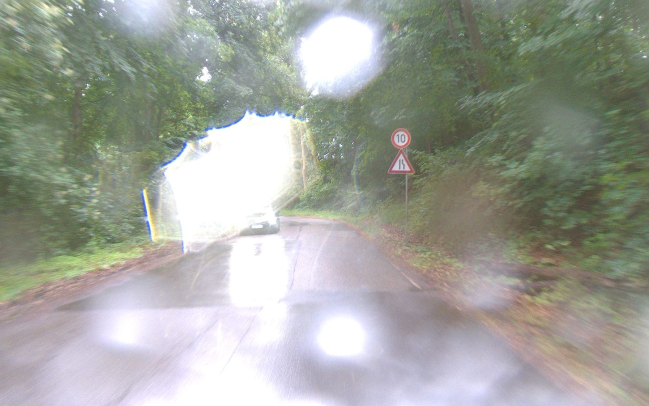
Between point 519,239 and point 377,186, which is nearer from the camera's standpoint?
point 519,239

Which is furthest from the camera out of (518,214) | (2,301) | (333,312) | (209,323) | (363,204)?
(363,204)

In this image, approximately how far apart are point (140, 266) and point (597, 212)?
10.4m

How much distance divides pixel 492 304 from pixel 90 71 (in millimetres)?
12962

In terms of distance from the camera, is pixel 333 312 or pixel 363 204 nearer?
pixel 333 312

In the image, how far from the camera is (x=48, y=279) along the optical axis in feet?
35.4

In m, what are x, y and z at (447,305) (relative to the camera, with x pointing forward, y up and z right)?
(8.41, -1.41, 1.78)

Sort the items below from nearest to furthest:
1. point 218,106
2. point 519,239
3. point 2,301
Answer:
point 2,301 < point 519,239 < point 218,106

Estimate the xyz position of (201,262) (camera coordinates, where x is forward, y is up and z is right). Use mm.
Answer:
(14697, -1413, -3086)

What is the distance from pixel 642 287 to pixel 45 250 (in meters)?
14.2

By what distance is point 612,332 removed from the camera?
7150 mm

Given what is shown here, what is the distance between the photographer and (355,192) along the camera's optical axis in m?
51.9

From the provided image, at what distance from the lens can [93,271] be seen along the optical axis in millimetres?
12486

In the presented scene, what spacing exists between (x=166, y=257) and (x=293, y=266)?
491cm

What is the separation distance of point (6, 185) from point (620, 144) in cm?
1402

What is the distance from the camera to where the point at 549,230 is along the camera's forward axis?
45.6ft

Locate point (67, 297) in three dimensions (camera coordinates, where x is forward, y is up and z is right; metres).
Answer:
(9.52, -1.45, -4.14)

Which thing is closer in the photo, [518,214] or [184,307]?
[184,307]

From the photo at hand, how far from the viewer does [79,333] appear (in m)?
6.98

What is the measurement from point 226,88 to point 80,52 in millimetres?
23518

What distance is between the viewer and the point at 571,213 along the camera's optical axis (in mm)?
11433

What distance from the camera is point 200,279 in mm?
11281

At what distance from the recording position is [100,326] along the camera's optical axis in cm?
729
